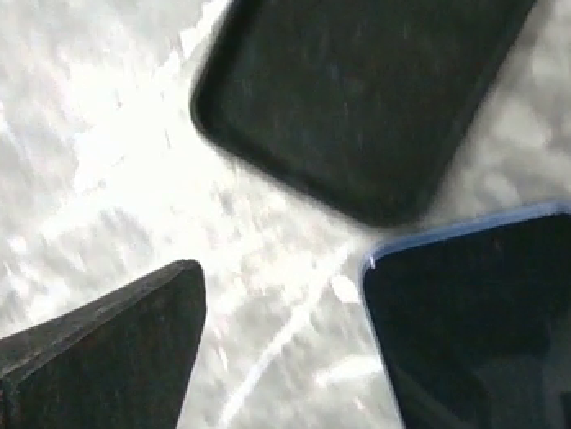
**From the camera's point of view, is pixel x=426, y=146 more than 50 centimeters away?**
No.

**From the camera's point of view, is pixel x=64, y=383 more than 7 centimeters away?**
Yes.

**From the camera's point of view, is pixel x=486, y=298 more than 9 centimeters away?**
Yes.

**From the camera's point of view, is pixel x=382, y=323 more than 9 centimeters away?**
Yes.

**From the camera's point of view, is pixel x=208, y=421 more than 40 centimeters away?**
No.

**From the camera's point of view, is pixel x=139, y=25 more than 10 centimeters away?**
Yes.

